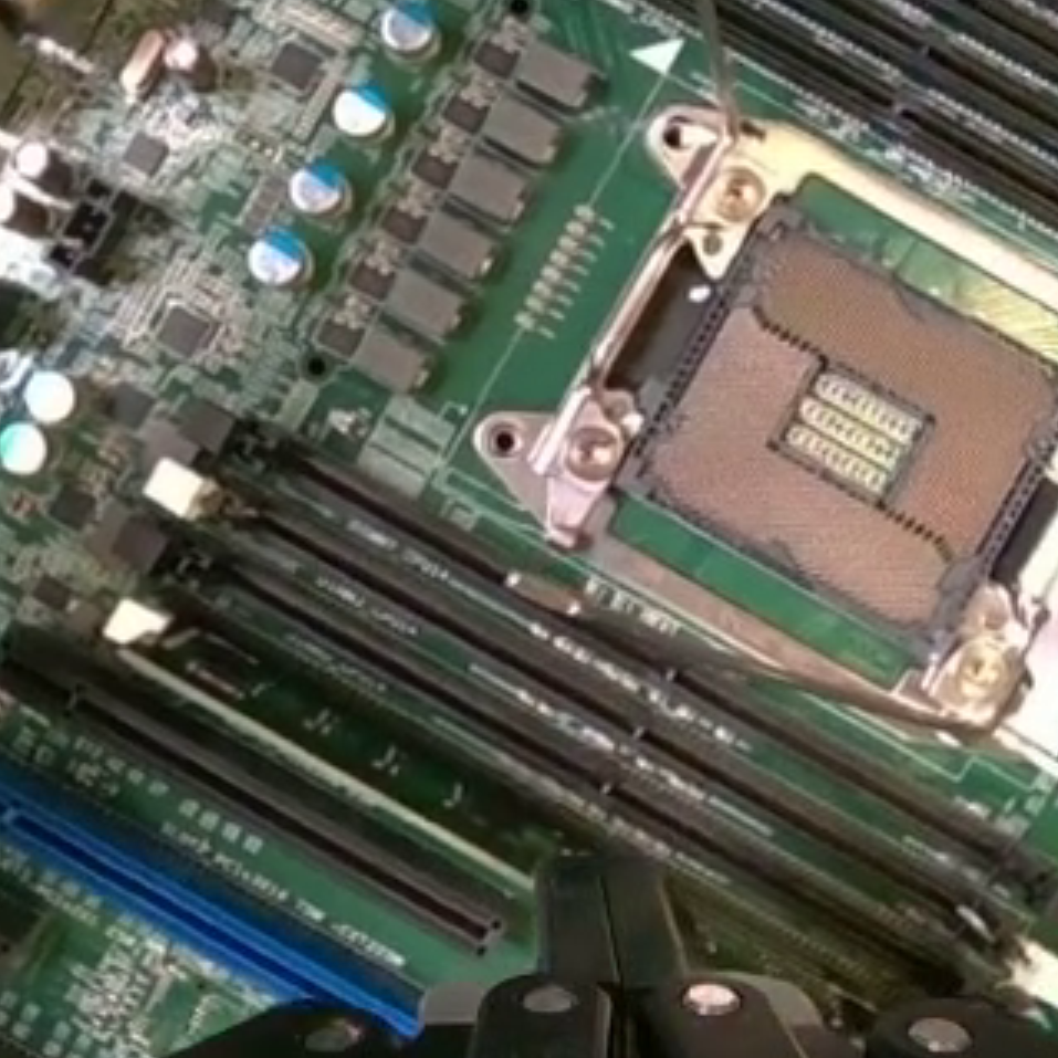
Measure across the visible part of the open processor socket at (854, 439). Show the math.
Actual span: about 7.7 cm
Endpoints: (737, 649), (974, 227)
Span in pixels = sqrt((974 - 737)^2 + (649 - 227)^2) = 484 px
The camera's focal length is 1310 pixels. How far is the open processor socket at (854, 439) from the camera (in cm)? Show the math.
Distance from the camera = focal length * actual span / span in pixels = 1310 * 7.7 / 484 = 20.8 cm
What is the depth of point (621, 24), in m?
0.210
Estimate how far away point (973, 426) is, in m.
0.206
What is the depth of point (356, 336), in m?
0.209
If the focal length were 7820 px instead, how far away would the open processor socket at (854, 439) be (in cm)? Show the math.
Distance from the camera = focal length * actual span / span in pixels = 7820 * 7.7 / 484 = 124.4 cm
